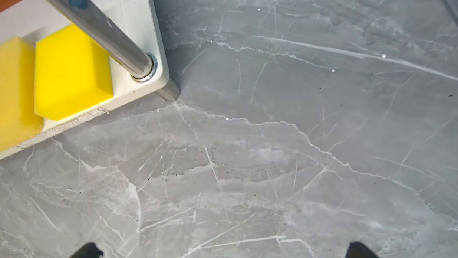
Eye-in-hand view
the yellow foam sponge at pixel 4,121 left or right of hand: left
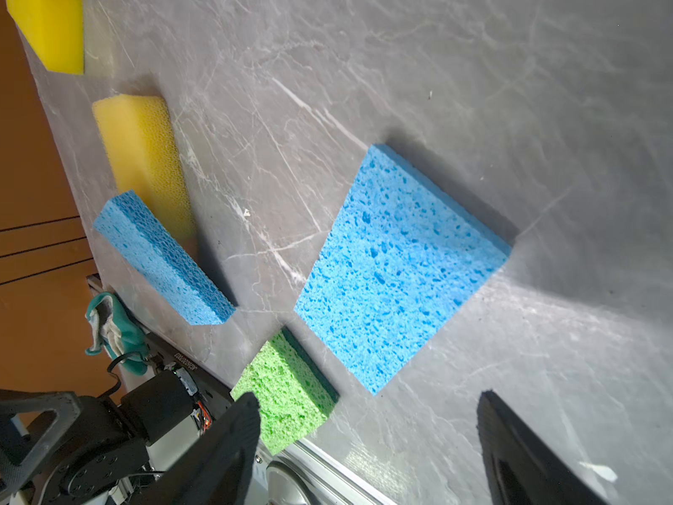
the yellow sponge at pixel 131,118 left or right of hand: left
